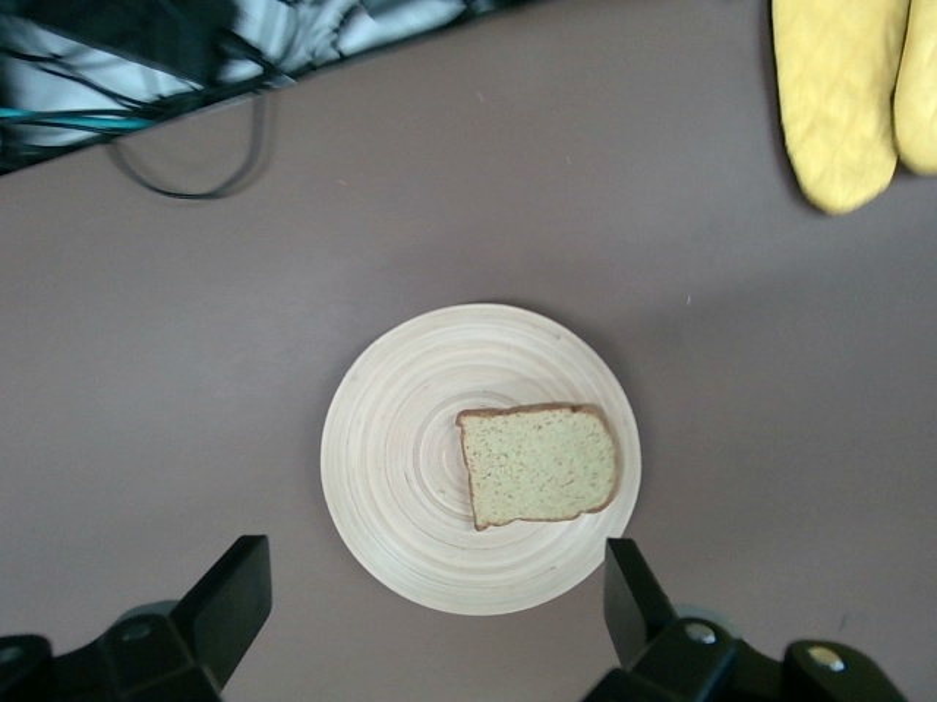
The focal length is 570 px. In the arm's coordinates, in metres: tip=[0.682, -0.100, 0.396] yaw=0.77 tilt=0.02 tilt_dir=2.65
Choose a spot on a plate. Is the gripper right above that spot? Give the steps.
Plate: at (410, 468)
Where the gripper would land: (466, 394)
Offset right in the image ≈ -0.056 m
Offset up in the image ≈ -0.074 m
Image right, in the arm's axes = (cos(yaw), sin(yaw)) = (cos(0.77), sin(0.77)) = (0.718, 0.696)
Image up, in the arm's axes = (-sin(yaw), cos(yaw)) = (-0.696, 0.718)
Move = offset right × image right + offset up × image up = -0.056 × (0.718, 0.696) + (-0.074) × (-0.696, 0.718) = (0.011, -0.092) m
Target = tip + move = (0.682, -0.100) + (0.011, -0.092) = (0.693, -0.192) m
Length of the move = √(0.011² + (-0.092)²) = 0.093 m
Lined up (within 0.02 m)? 0.093 ≥ 0.02, so no
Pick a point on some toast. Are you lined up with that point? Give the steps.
Toast: at (539, 467)
Where the gripper would land: (466, 394)
Offset right in the image ≈ 0.069 m
Offset up in the image ≈ -0.068 m
Image right, in the arm's axes = (cos(yaw), sin(yaw)) = (cos(0.77), sin(0.77)) = (0.718, 0.696)
Image up, in the arm's axes = (-sin(yaw), cos(yaw)) = (-0.696, 0.718)
Move = offset right × image right + offset up × image up = 0.069 × (0.718, 0.696) + (-0.068) × (-0.696, 0.718) = (0.097, -0.001) m
Target = tip + move = (0.682, -0.100) + (0.097, -0.001) = (0.779, -0.101) m
Length of the move = √(0.097² + (-0.001)²) = 0.097 m
Lined up (within 0.02 m)? 0.097 ≥ 0.02, so no
